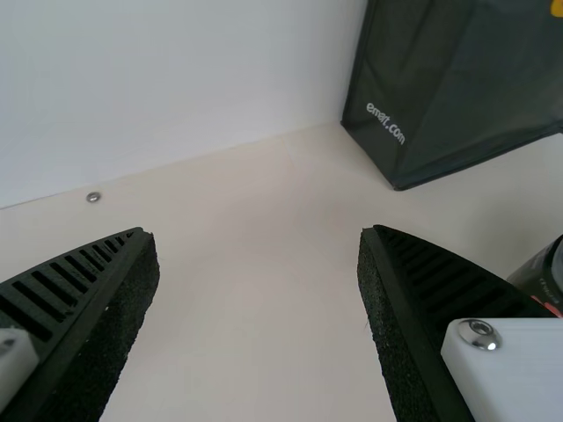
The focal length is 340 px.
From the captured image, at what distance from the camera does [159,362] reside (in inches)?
10.92

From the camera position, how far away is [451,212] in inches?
15.12

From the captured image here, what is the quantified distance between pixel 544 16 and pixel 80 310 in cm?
36.2

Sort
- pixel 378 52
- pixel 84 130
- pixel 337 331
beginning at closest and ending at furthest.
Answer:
1. pixel 337 331
2. pixel 84 130
3. pixel 378 52

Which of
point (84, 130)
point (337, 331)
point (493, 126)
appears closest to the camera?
point (337, 331)

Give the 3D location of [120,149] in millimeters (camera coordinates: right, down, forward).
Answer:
(-170, -60, 362)

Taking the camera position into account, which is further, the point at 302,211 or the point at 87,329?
the point at 302,211

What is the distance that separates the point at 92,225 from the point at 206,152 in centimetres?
14.8

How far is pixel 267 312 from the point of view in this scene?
0.306m

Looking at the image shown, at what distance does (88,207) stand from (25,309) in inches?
12.68

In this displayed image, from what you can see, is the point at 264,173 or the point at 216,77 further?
the point at 264,173

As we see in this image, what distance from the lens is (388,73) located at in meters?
0.353

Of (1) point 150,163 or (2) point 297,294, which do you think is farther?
(1) point 150,163

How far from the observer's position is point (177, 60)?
317mm

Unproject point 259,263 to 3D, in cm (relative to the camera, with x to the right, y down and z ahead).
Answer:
(-2.1, 5.6, 33.5)

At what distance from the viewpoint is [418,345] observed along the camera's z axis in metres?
0.072

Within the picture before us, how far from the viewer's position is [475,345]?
0.065 meters

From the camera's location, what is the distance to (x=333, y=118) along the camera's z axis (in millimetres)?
460

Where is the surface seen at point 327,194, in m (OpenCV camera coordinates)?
(0.052, -0.013, 0.389)

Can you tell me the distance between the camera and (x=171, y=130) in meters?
0.371

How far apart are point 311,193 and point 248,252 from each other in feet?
0.334

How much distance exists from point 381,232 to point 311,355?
0.208 meters

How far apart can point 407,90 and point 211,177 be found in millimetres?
228
